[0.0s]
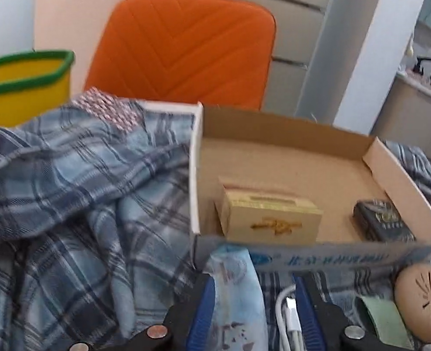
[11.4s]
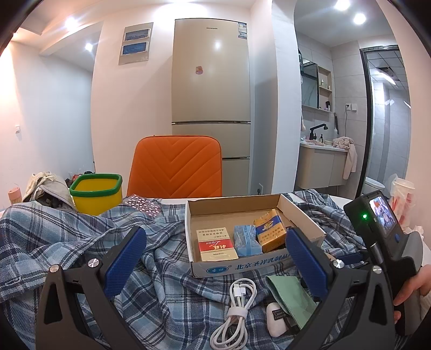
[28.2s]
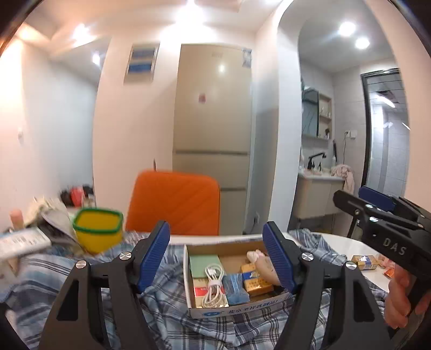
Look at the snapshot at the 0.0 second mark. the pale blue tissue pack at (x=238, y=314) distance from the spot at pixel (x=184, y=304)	38 mm
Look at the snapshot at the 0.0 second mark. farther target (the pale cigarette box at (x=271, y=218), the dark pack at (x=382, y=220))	the dark pack
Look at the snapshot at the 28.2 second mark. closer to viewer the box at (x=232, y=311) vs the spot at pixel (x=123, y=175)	the box at (x=232, y=311)
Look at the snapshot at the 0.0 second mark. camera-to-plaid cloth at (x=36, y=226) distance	131 mm
